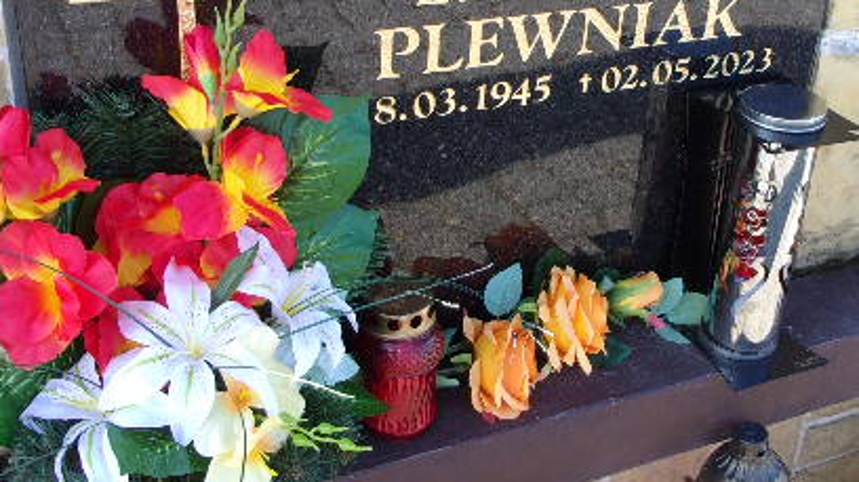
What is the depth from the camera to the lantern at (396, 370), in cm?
90.3
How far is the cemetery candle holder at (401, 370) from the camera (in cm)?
90.3
